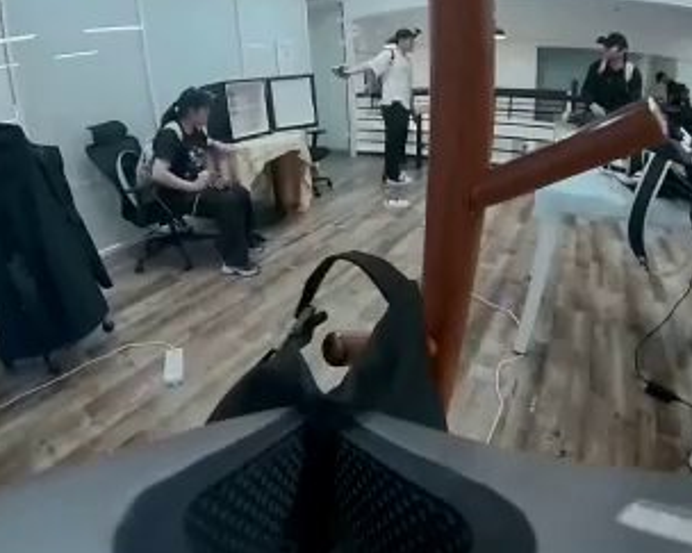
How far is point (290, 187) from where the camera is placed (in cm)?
309.3

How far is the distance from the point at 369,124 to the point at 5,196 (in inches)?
193.95

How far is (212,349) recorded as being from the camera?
1557 mm

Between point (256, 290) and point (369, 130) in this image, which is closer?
point (256, 290)

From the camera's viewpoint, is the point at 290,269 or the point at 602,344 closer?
the point at 602,344

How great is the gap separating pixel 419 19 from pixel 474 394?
4789 mm

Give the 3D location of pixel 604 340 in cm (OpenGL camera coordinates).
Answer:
(127.8, -33.4, -150.8)

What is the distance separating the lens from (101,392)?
50.24 inches

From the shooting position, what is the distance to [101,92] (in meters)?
2.00

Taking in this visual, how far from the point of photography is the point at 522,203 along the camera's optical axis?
3158mm

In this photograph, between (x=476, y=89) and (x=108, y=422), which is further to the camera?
(x=108, y=422)

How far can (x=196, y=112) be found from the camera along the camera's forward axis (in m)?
1.93

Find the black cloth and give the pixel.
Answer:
(399, 358)

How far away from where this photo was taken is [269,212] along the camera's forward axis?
3177mm

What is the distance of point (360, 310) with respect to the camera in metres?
1.83

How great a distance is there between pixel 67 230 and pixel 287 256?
1433 millimetres

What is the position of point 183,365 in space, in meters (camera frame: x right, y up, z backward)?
(-0.737, -0.420, -1.458)

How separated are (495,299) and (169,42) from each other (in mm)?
3180
